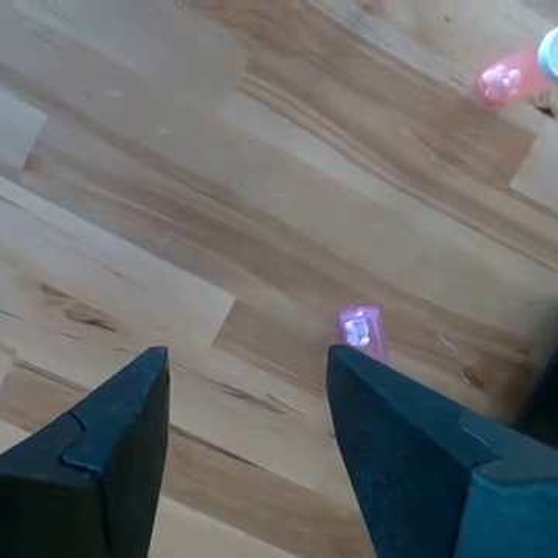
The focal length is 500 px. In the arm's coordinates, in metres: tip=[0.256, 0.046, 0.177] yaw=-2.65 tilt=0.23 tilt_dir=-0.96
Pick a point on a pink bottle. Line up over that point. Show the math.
Pink bottle: pixel (555, 62)
Going straight down, the gripper lands at: (235, 268)
Offset right in the picture ~ 0.145 m
Offset up in the picture ~ 0.102 m
Picture right, in the arm's axes = (cos(yaw), sin(yaw)) = (cos(-2.65), sin(-2.65)) = (-0.882, -0.472)
Picture up, in the arm's axes = (-sin(yaw), cos(yaw)) = (0.472, -0.882)
Move = offset right * picture right + offset up * picture up = 0.145 * (-0.882, -0.472) + 0.102 * (0.472, -0.882) = (-0.080, -0.158) m
Target = tip + move = (0.256, 0.046) + (-0.080, -0.158) = (0.176, -0.112) m
Distance to move = sqrt((-0.080)**2 + (-0.158)**2) = 0.177 m
Lined up to begin with (within 0.02 m)? 0.177 >= 0.02, so no
